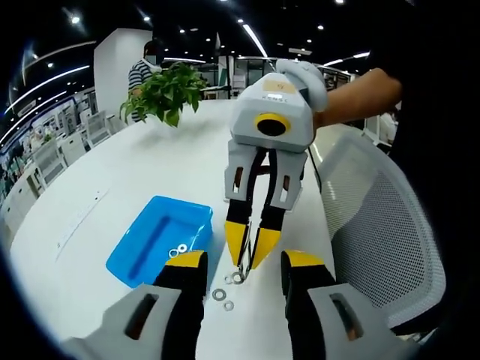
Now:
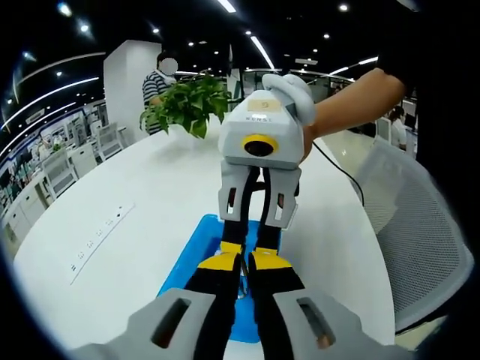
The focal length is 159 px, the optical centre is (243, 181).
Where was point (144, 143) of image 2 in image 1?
[128, 131]
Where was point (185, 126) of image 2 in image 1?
[159, 116]
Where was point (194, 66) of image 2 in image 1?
[186, 52]
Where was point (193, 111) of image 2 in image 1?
[167, 101]
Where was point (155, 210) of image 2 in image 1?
[125, 193]
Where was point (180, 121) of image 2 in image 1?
[153, 111]
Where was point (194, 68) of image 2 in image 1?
[185, 55]
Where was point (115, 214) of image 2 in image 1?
[94, 198]
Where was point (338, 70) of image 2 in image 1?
[332, 61]
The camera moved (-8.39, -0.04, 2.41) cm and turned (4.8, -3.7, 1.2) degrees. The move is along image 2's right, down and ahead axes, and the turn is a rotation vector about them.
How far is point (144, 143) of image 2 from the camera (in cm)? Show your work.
Match in image 1: (128, 131)
Lens distortion: too large to triangulate
Depth ≈ 87.3 cm
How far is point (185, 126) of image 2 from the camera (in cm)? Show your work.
Match in image 1: (159, 116)
Lens distortion: too large to triangulate
Depth ≈ 53.4 cm
